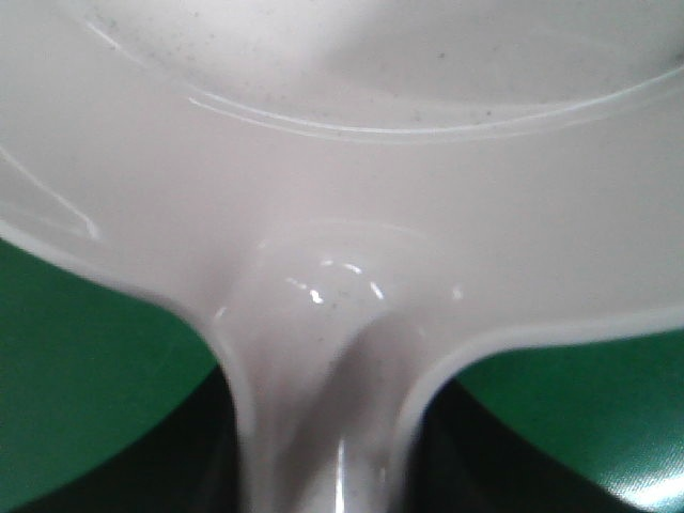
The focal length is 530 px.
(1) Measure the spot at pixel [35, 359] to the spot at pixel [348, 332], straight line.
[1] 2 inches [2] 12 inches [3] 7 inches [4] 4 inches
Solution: [3]
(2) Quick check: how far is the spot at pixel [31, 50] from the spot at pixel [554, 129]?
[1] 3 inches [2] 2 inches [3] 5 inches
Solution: [3]
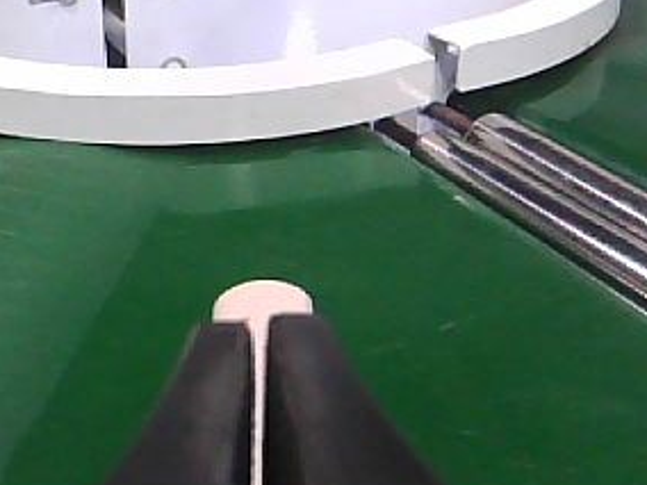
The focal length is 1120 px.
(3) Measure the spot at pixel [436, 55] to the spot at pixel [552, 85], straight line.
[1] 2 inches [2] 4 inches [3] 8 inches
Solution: [2]
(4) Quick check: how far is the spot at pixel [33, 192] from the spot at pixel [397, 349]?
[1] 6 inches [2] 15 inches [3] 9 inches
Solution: [3]
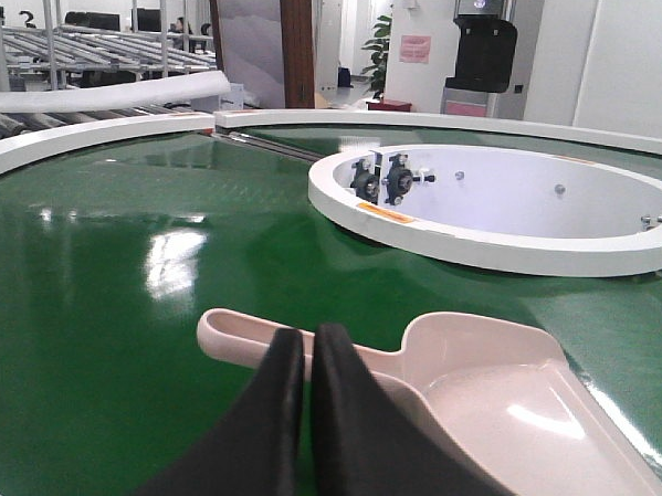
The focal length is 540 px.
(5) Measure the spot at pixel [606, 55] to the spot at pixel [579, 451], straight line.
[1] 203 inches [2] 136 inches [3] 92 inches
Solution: [2]
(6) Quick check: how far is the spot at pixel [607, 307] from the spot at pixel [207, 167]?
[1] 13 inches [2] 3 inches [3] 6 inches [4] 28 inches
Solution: [4]
